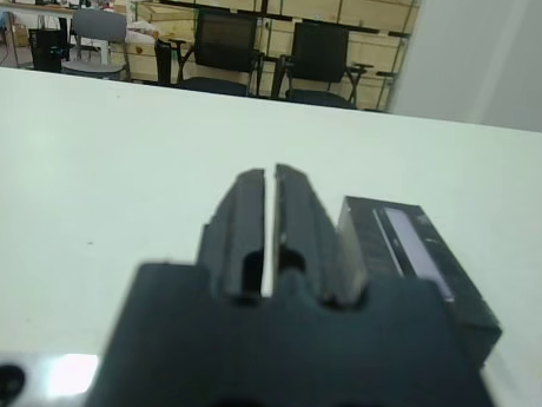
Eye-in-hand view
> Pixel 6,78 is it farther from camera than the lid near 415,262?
yes
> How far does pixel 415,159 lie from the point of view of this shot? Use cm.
42.8 cm
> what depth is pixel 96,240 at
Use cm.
20.5 cm
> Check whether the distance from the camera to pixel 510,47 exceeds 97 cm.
yes
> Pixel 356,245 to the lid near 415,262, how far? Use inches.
1.2 in
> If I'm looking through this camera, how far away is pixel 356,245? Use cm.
19.3 cm
